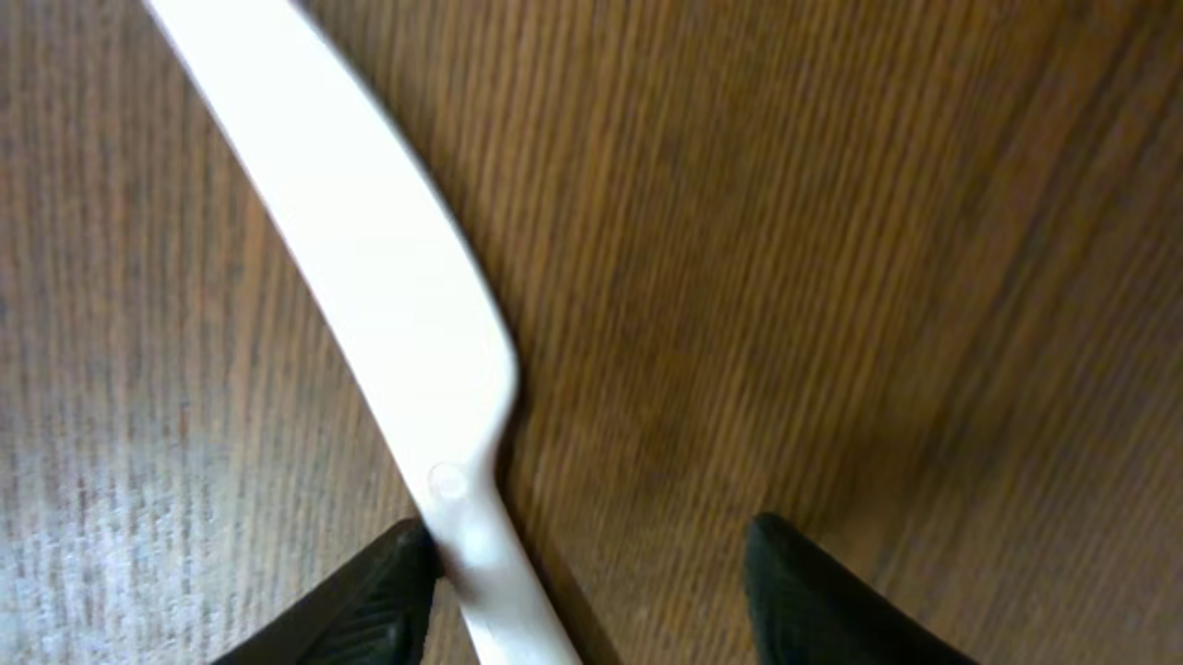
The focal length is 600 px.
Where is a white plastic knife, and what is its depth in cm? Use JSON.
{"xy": [359, 213], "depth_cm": 8.0}
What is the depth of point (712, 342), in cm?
9.1
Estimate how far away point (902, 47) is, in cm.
8.2
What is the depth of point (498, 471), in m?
0.09
